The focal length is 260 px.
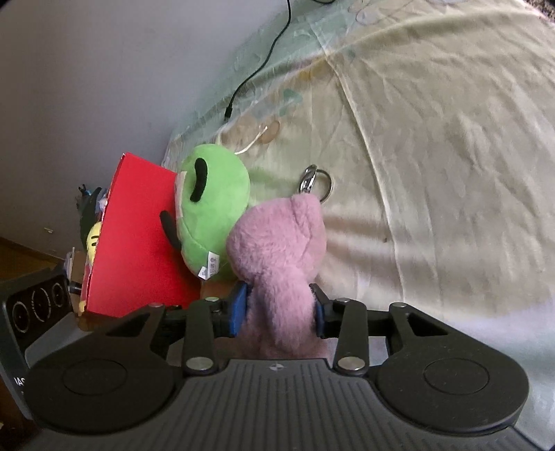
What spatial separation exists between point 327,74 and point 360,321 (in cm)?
24.3

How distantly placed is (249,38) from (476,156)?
0.567m

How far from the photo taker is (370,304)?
0.138 metres

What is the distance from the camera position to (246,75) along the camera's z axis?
40.3cm

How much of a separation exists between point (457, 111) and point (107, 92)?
31.85 inches

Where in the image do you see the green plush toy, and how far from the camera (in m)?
(219, 208), 0.219 m

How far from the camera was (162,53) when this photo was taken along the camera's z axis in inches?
19.11

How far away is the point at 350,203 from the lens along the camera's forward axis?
0.172 metres

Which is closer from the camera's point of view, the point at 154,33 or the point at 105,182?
the point at 154,33

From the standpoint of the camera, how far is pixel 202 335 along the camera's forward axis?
2.72 inches

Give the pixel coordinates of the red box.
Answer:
[139,239]

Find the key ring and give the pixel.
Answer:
(314, 182)

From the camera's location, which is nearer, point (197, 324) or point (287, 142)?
point (197, 324)

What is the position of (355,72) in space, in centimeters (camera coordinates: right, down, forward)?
(7.1, -14.4, 20.3)

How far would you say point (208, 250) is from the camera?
0.690 ft

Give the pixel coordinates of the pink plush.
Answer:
(278, 250)

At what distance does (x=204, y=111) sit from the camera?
0.514 m

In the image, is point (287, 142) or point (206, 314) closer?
point (206, 314)

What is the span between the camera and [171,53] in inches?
19.29

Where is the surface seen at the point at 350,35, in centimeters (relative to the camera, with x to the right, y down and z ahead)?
(8.0, -21.6, 22.5)

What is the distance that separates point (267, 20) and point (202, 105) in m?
0.254
